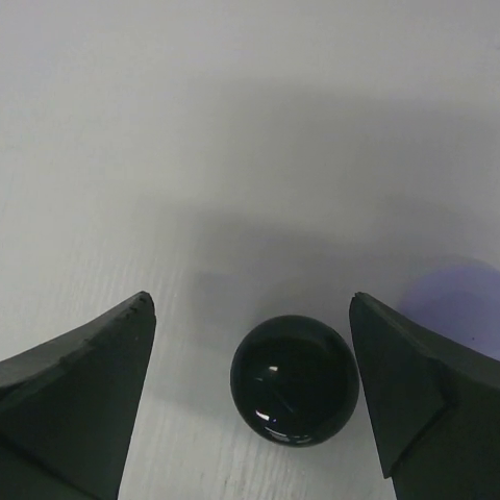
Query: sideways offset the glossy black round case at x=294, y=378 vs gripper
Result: right: 1.5 centimeters
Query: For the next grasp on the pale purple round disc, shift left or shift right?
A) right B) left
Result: A) right
